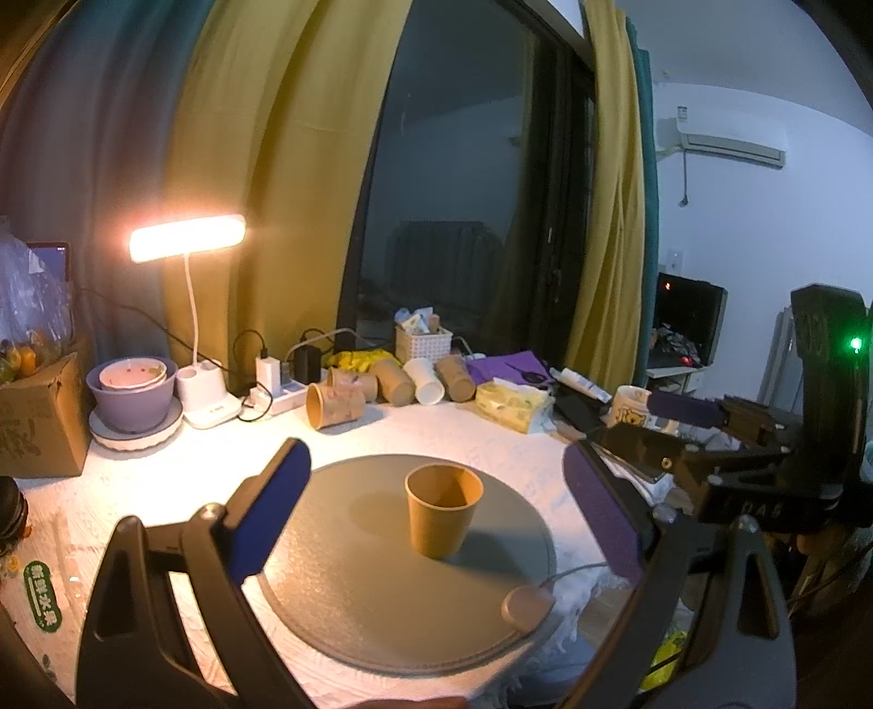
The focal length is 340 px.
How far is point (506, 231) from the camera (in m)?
1.164
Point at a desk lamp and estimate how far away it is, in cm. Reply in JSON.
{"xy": [207, 404], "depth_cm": 45.8}
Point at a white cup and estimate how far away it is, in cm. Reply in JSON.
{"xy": [429, 387], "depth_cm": 62.0}
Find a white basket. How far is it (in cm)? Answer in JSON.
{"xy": [435, 346], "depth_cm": 69.9}
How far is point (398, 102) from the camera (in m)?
0.656
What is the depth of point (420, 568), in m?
0.268
